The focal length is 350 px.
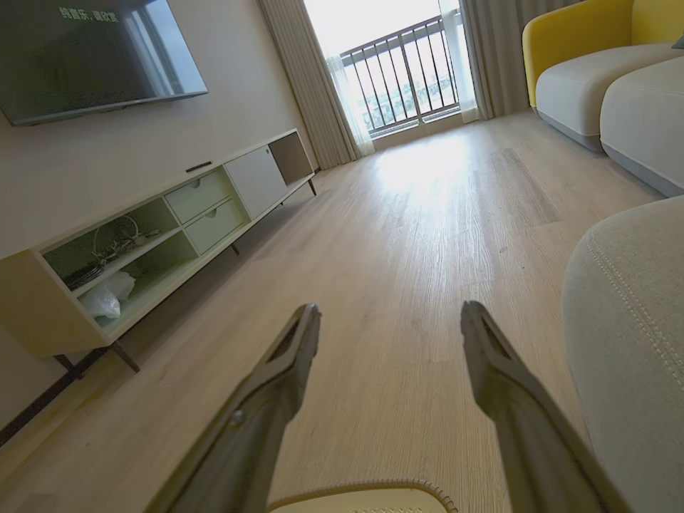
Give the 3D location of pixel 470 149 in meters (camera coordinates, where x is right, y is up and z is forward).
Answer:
(0.861, 0.715, 2.282)

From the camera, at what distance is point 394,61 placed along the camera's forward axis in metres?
3.174

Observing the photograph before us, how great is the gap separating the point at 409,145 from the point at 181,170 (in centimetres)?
194.3

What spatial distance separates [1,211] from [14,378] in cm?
56.4

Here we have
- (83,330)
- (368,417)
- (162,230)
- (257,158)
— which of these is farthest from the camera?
(257,158)

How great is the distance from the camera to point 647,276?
11.55 inches

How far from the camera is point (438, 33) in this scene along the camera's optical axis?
2.984m

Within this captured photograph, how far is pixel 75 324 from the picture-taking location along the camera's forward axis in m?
1.174

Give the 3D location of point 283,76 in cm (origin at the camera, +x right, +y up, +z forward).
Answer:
(-51.6, 160.1, 321.5)

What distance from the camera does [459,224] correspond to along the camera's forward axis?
134.6 centimetres

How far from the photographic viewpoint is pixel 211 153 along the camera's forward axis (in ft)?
7.414

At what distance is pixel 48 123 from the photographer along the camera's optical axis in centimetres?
147.7

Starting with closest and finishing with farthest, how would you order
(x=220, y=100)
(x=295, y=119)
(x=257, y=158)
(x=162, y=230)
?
1. (x=162, y=230)
2. (x=257, y=158)
3. (x=220, y=100)
4. (x=295, y=119)

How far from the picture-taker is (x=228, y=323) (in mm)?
1356

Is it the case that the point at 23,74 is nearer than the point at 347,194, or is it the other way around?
the point at 23,74

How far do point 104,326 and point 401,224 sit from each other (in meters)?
1.154

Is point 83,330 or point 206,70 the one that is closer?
point 83,330

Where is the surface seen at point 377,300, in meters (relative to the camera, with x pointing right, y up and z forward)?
(0.111, -0.138, 1.100)

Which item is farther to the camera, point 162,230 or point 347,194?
point 347,194

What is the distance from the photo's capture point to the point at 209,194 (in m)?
1.707

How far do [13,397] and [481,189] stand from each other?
191.4 centimetres

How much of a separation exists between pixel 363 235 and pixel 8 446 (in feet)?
4.672

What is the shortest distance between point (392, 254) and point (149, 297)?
910 mm
